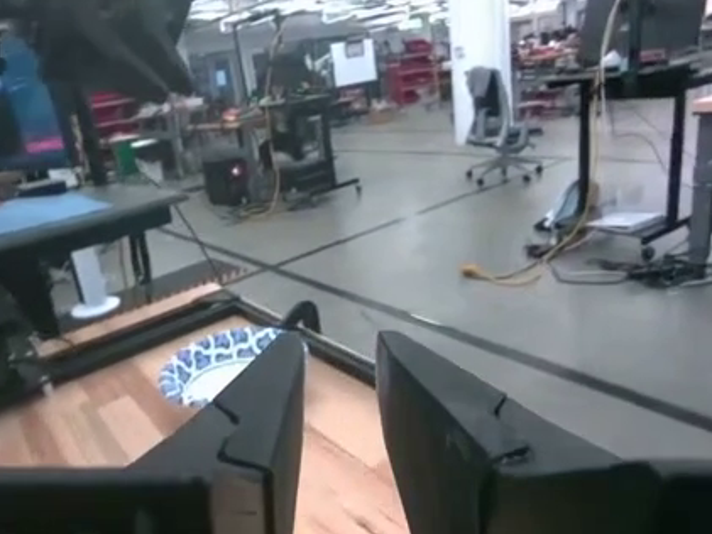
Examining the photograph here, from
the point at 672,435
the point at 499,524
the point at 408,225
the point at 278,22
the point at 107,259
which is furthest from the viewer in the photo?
the point at 278,22

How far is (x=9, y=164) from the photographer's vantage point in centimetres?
104.0

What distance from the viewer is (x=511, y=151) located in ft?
17.55

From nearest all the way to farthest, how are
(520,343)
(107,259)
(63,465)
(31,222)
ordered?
(63,465), (31,222), (520,343), (107,259)

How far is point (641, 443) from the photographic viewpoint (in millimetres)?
1816

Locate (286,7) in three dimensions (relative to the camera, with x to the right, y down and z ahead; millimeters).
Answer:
(-671, -2500, 5164)

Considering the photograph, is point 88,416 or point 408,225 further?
point 408,225

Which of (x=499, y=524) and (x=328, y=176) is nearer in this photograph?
(x=499, y=524)

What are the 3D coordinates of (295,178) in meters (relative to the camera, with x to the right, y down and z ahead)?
(-0.583, -0.836, 5.118)

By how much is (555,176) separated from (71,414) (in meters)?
4.95

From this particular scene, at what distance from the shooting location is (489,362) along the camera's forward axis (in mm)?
2371

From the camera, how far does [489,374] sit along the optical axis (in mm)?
2282

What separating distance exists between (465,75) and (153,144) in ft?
9.97

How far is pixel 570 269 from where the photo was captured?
3.24 meters

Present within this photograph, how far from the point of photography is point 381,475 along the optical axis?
51.9 centimetres

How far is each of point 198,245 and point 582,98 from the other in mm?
2847

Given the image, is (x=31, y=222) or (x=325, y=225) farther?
(x=325, y=225)

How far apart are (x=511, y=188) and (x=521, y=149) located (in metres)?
0.70

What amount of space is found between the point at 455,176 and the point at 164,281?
10.248 ft

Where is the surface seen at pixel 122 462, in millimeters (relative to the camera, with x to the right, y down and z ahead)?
(-249, 209, 561)

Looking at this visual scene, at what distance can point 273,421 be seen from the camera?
2.68 inches

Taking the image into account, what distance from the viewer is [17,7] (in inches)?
11.14

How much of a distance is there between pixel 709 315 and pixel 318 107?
3.65 metres
